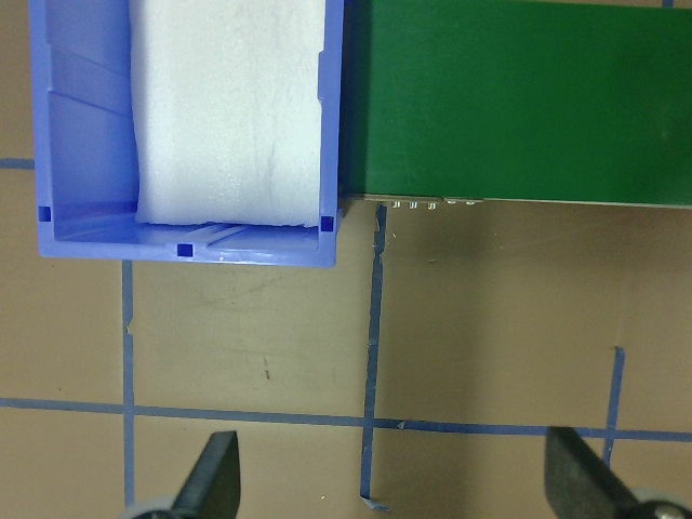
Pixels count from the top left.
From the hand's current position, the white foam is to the left.
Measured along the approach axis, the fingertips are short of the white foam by 28.3 cm.
